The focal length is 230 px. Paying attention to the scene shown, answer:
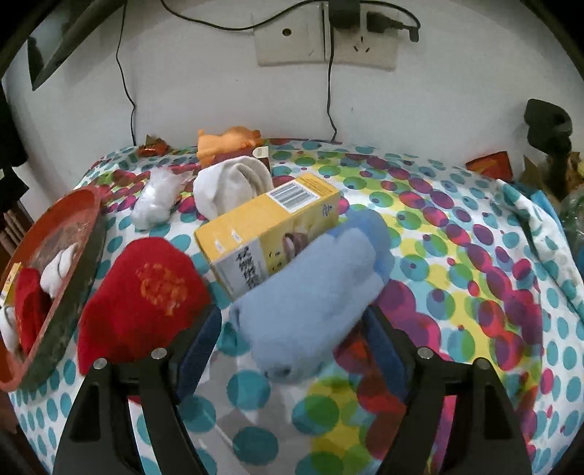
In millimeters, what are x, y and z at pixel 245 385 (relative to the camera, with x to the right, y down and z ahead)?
(-26, 77, 107)

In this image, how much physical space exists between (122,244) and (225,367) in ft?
0.570

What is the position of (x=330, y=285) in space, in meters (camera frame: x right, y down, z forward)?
(0.017, 0.016, 0.095)

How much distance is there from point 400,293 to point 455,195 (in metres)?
0.159

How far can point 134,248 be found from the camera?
11.4 cm

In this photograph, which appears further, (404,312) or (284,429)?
(404,312)

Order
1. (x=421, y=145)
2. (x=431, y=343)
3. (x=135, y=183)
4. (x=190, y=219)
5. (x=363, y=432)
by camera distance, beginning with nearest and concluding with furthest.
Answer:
(x=363, y=432), (x=431, y=343), (x=190, y=219), (x=421, y=145), (x=135, y=183)

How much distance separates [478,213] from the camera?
180mm

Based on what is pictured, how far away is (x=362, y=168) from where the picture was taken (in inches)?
9.28

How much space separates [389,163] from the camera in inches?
9.59

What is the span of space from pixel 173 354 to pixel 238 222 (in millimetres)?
74

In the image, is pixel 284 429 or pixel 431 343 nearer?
pixel 284 429

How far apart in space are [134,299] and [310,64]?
0.291m

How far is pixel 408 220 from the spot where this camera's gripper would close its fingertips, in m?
0.129

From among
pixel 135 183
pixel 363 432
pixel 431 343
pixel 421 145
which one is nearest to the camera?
pixel 363 432

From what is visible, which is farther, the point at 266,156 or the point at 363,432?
the point at 266,156

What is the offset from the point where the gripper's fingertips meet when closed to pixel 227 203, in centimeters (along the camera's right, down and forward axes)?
(-4.7, -6.8, 2.4)

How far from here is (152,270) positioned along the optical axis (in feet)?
0.361

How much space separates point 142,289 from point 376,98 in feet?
0.995

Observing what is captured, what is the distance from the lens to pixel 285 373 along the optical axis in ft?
0.267

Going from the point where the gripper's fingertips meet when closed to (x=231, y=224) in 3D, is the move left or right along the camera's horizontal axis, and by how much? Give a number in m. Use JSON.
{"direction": "left", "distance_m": 0.033}

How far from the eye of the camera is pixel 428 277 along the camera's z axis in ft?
0.465

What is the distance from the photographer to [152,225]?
0.193 metres

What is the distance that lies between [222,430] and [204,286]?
89mm

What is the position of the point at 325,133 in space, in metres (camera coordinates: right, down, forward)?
(0.046, -0.158, 0.277)

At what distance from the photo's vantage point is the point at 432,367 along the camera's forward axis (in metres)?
0.060

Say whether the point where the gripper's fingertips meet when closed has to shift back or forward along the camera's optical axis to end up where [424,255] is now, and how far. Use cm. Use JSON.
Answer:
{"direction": "forward", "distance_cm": 2.5}
